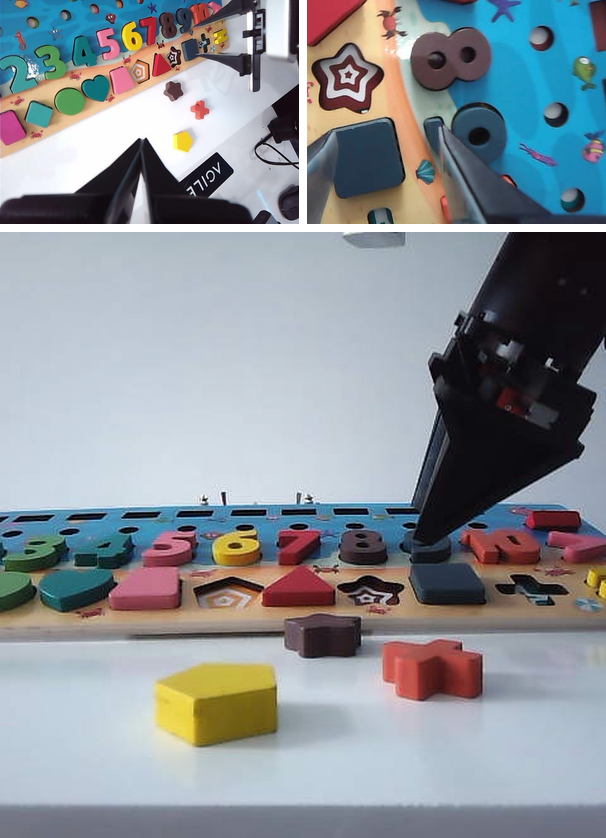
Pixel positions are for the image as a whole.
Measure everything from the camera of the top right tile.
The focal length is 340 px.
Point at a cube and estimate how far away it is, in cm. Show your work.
Pixel: (367, 157)
Edges: (357, 124), (372, 192)
Size in the image = sqrt((372 - 357)^2 + (192 - 124)^2) = 70 px
True size ≈ 3.2 cm
Depth = focal length * true size / size in the image = 340 * 3.2 / 70 = 15.5 cm
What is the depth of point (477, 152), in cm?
15.5
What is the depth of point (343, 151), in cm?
15.3
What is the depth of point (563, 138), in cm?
16.2
